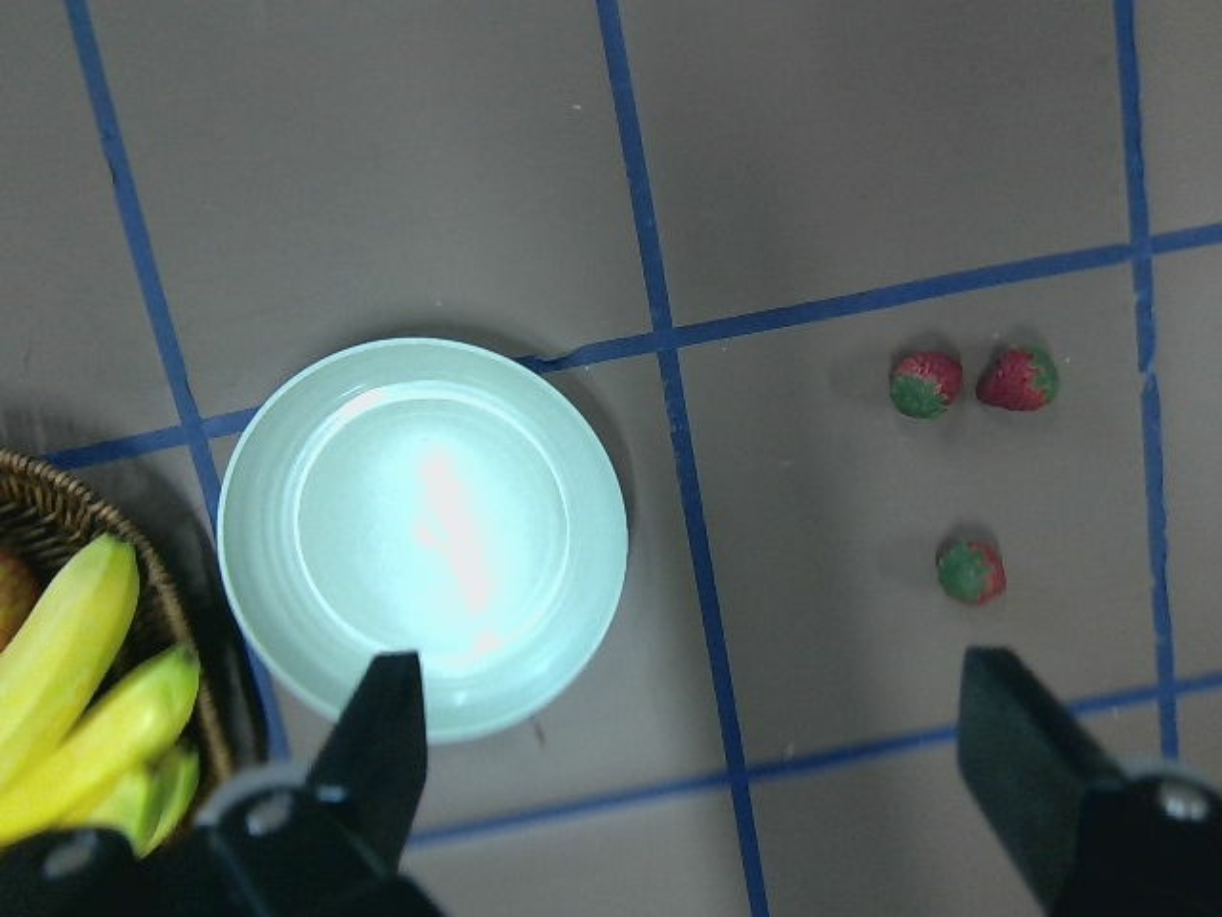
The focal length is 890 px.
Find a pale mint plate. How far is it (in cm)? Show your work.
Position in the image: (422, 501)
Edge pixels: (221, 490), (621, 582)
Span in the image = √((621 − 221)² + (582 − 490)²) = 410 px
Actual span ≈ 19.6 cm
Distance from the camera = focal length × actual span / span in the image = 890 × 19.6 / 410 = 42.5 cm
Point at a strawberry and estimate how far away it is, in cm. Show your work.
Position in the image: (1020, 381)
Edge pixels: (1017, 348), (1017, 409)
Span in the image = 409 − 348 = 61 px
Actual span ≈ 2.9 cm
Distance from the camera = focal length × actual span / span in the image = 890 × 2.9 / 61 = 42.3 cm
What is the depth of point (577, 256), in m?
0.430
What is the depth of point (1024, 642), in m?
0.479
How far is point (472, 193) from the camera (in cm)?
42.2
